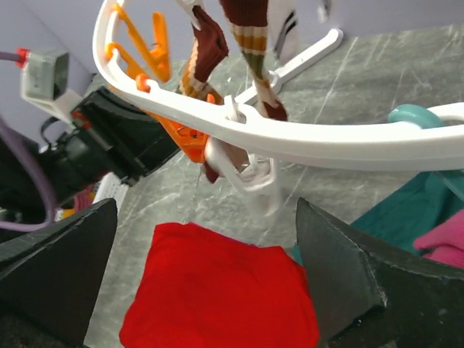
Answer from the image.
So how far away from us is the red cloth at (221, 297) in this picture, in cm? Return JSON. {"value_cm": 46.6}
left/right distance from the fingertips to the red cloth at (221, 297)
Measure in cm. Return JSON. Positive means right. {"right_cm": 1.3}
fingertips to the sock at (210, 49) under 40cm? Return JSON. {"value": true}
